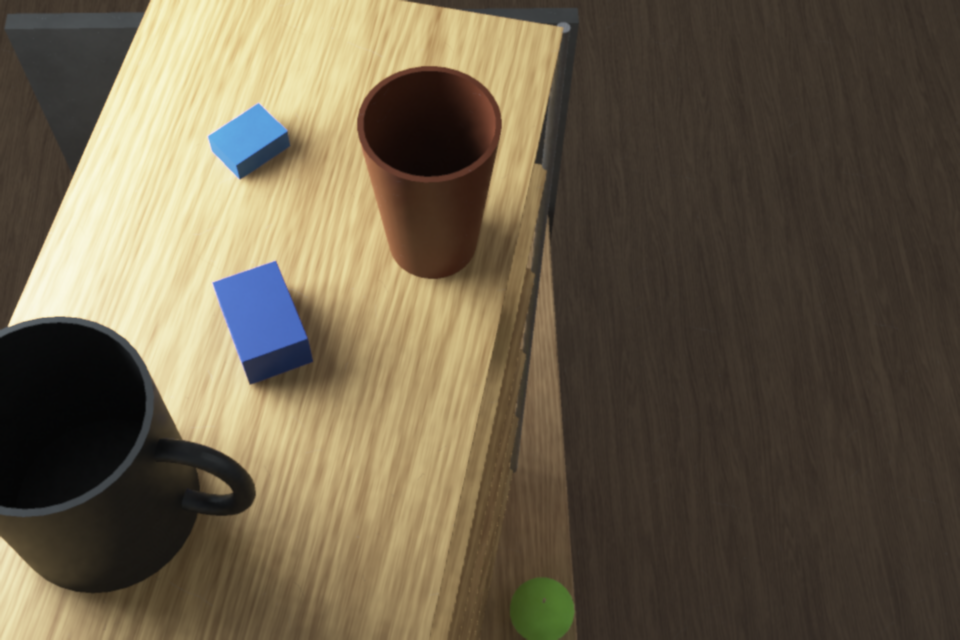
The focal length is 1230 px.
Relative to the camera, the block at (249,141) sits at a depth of 68 cm.
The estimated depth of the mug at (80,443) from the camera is 60 cm.
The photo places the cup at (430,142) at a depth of 63 cm.
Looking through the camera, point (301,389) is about 62 cm away.
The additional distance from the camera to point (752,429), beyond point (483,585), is 127 cm.
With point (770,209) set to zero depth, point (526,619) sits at -144 cm.
